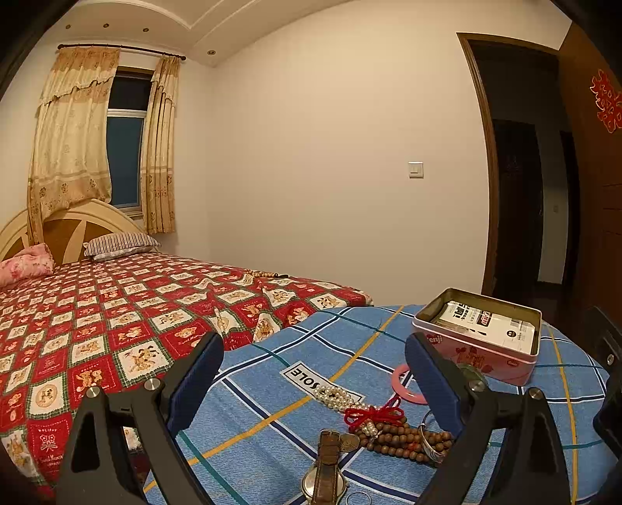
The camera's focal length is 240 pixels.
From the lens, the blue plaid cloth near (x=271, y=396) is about 8.9 in away.
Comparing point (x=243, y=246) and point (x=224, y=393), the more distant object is point (x=243, y=246).
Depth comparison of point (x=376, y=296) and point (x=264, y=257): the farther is point (x=264, y=257).
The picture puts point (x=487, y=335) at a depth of 12.1 in.
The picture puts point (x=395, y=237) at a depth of 54.5 in.
